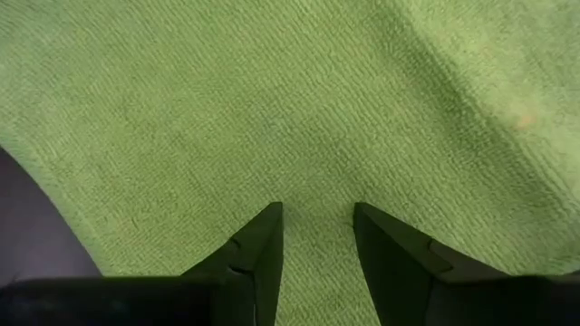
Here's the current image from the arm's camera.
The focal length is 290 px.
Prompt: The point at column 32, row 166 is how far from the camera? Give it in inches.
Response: Its depth is about 4.9 in.

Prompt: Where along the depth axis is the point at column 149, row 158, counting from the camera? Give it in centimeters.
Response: The camera is 11.8 cm from the point at column 149, row 158.

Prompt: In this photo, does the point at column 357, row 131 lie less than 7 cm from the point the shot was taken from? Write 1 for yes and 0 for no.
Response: 0

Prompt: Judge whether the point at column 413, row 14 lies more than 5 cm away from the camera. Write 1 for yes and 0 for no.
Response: 1

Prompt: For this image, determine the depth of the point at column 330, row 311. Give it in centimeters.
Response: 11.2 cm or so.

